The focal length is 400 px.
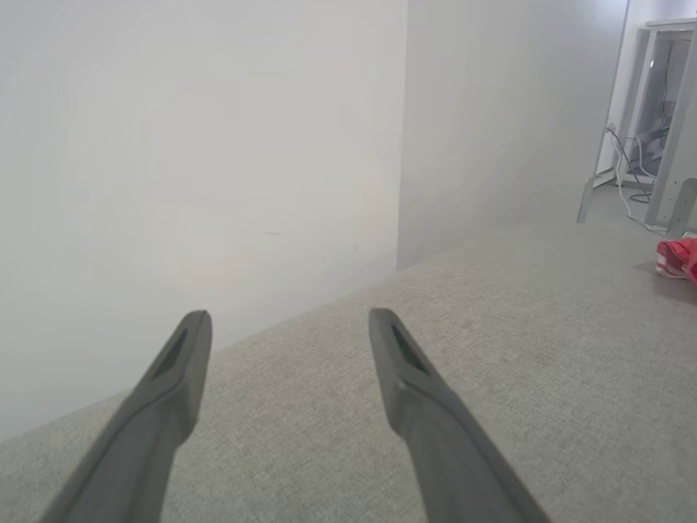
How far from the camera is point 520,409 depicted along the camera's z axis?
221 millimetres

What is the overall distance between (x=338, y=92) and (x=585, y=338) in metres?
0.417

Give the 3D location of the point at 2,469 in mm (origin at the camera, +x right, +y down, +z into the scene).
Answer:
(-187, 113, 181)

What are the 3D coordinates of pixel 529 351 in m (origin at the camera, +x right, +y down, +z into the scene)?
(0.118, 0.060, 0.272)

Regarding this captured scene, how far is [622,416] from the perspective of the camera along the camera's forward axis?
0.717 feet

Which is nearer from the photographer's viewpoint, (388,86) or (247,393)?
(247,393)

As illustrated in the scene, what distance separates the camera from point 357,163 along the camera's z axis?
60.2cm

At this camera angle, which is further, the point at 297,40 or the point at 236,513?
the point at 297,40

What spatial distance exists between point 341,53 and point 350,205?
8.09 inches

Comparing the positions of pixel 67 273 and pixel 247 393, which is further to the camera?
pixel 67 273

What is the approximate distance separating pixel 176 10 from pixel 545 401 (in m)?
0.448

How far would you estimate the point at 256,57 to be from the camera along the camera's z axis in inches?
17.59

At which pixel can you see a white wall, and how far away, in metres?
(87, 178), 0.357 metres

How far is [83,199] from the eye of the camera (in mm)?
359

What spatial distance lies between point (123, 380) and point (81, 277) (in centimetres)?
13.6

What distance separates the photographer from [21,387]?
0.355 metres

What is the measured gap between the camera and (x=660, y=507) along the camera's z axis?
0.560 feet

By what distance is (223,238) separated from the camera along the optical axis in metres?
0.479
